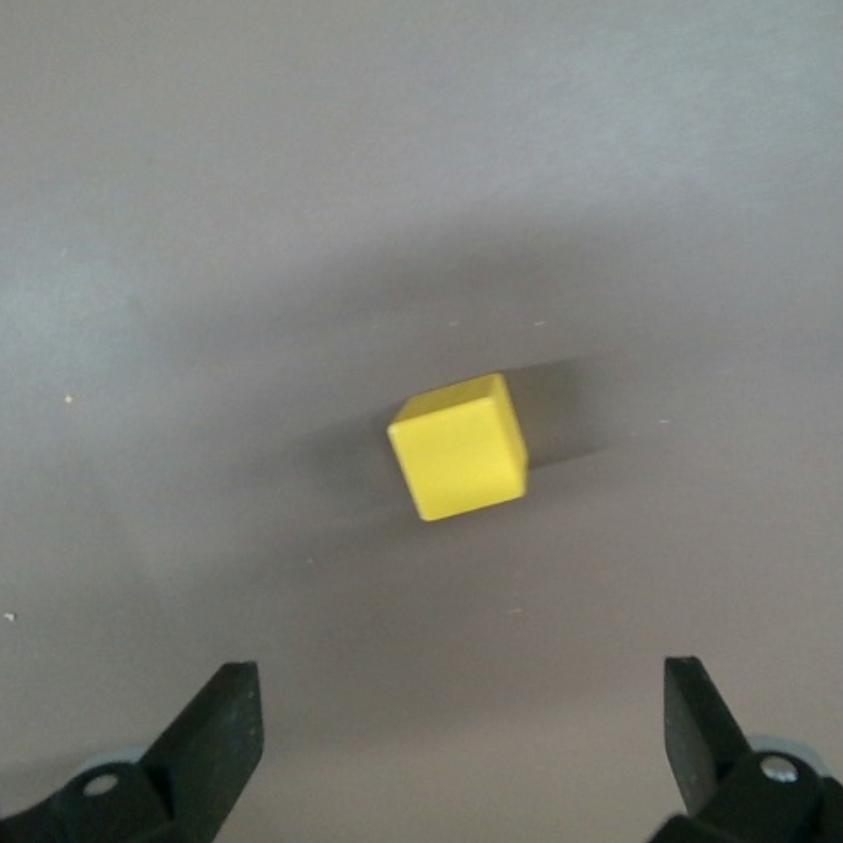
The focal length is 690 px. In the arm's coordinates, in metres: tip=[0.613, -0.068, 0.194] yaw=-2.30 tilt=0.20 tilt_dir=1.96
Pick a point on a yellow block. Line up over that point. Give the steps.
Yellow block: at (455, 435)
Where the gripper would land: (510, 455)
Gap right in the image ≈ -0.025 m
Gap up in the image ≈ 0.010 m
Image right, in the arm's axes = (cos(yaw), sin(yaw)) = (cos(-2.30), sin(-2.30)) = (-0.666, -0.746)
Image up, in the arm's axes = (-sin(yaw), cos(yaw)) = (0.746, -0.666)
Move = gap right × image right + gap up × image up = -0.025 × (-0.666, -0.746) + 0.010 × (0.746, -0.666) = (0.024, 0.012) m
New position = tip + move = (0.613, -0.068) + (0.024, 0.012) = (0.637, -0.056) m
Distance to move = √(0.024² + 0.012²) = 0.027 m
Lined up before moving (within 0.02 m)? 0.027 ≥ 0.02, so no
